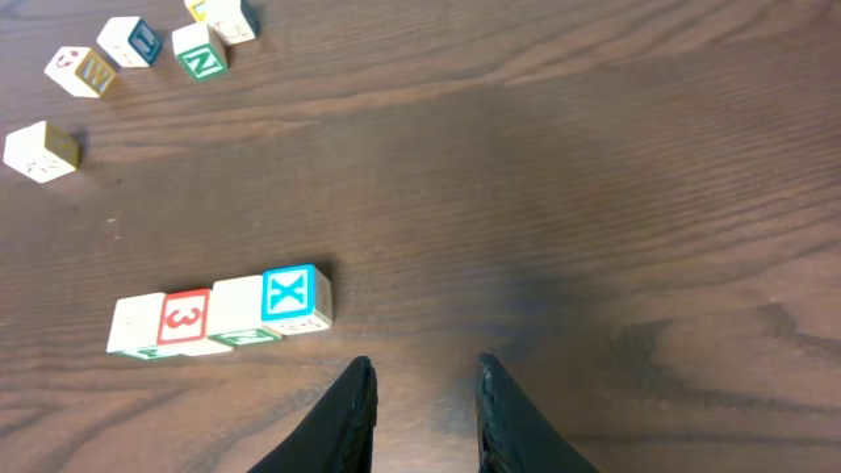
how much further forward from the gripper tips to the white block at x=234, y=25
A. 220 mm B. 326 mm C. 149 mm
B.
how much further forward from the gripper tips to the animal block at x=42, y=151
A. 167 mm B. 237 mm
B.
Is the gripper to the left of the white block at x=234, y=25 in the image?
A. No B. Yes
A.
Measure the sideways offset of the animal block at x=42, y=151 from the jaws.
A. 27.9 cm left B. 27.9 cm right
A.
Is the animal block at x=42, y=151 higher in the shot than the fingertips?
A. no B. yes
B.
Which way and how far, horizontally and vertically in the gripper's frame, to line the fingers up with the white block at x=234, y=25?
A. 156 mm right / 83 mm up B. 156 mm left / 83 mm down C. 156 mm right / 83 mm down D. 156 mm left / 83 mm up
D.
